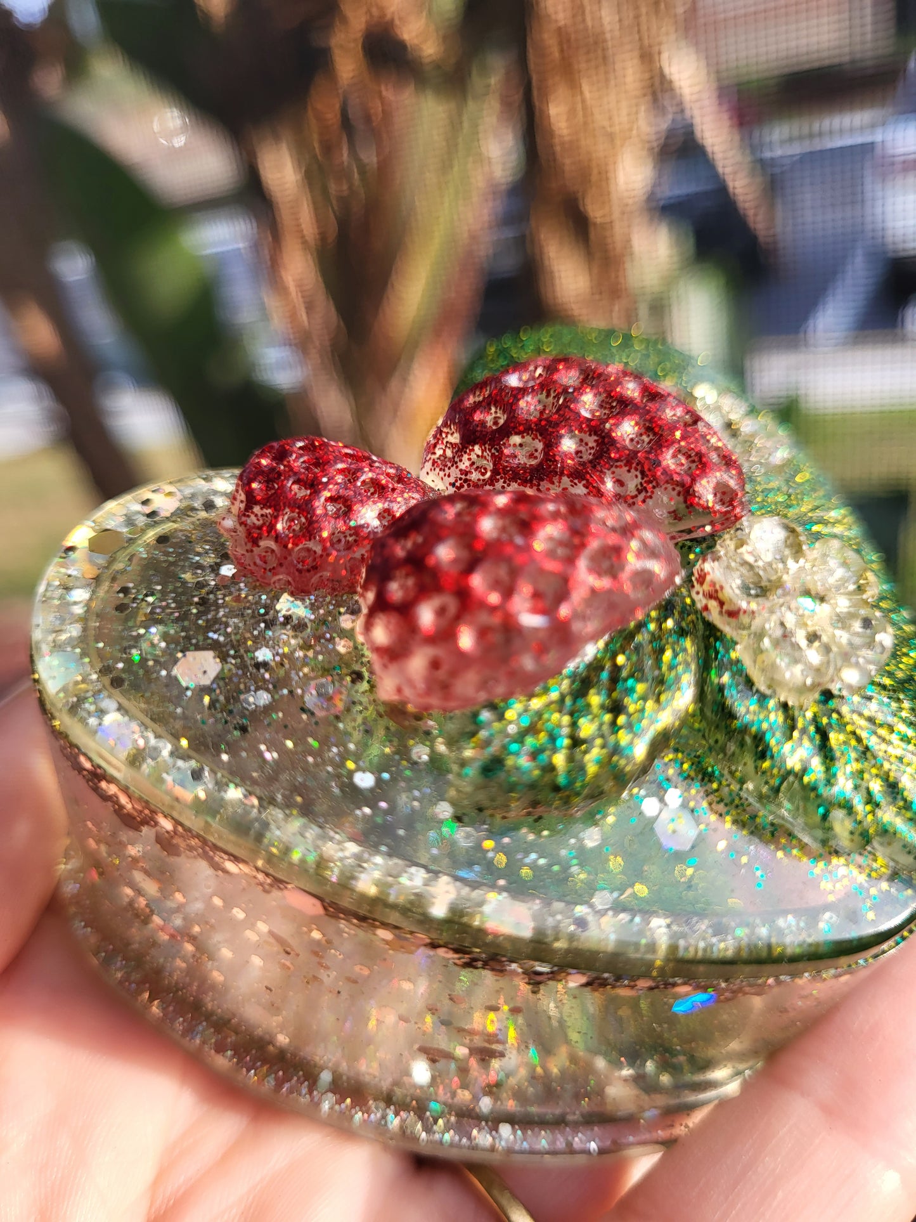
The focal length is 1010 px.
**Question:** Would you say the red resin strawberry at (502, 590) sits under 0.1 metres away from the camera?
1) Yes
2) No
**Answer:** 1

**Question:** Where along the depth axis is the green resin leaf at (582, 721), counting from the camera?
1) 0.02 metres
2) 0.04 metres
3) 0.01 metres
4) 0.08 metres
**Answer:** 4

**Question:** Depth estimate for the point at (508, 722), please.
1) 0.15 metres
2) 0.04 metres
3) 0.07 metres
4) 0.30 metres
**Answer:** 3

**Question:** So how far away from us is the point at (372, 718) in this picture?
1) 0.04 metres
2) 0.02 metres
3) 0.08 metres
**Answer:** 3

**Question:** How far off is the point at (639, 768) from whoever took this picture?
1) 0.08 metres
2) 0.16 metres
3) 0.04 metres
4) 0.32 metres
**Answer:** 1

